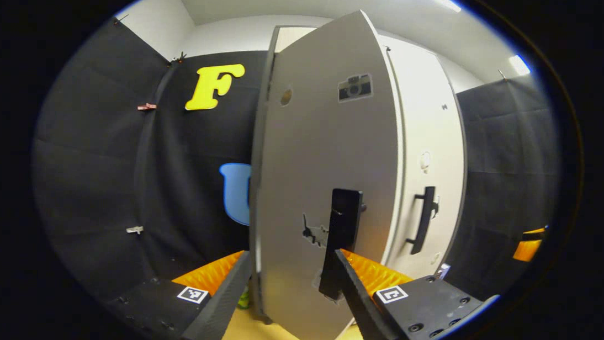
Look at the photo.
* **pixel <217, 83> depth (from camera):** 30.3 inches
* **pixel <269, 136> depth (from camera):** 13.8 inches
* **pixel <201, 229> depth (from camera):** 28.2 inches
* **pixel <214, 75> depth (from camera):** 30.2 inches
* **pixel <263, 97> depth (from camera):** 14.2 inches
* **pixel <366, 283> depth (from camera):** 3.3 inches
